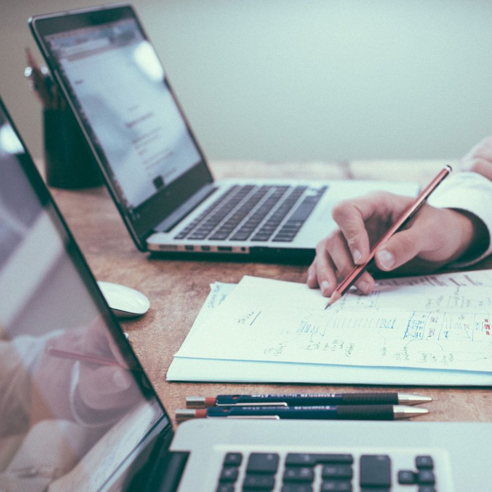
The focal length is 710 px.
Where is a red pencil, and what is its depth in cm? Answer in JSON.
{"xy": [390, 234], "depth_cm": 55.9}
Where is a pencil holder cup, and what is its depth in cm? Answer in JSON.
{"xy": [67, 151], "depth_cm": 81.3}
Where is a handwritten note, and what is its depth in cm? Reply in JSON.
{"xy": [390, 329], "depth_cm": 48.7}
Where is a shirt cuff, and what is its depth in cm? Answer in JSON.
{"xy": [481, 208], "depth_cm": 63.2}
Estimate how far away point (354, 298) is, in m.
0.540
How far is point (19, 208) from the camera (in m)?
0.348
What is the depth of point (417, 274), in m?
0.597
